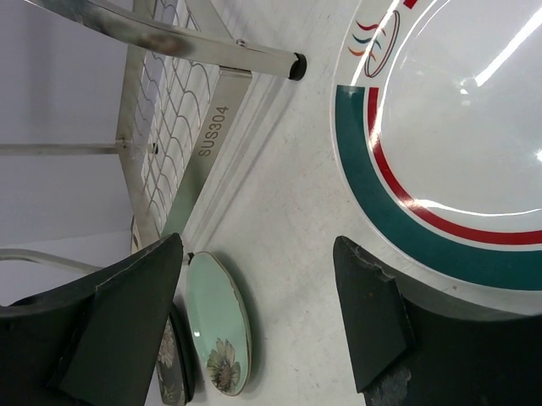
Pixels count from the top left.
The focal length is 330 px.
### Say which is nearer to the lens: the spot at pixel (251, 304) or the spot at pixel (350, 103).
spot at pixel (350, 103)

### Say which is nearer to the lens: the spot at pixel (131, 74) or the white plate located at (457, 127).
white plate located at (457, 127)

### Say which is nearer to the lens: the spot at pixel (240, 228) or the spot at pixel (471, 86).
spot at pixel (471, 86)

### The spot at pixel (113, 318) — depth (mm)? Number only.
86

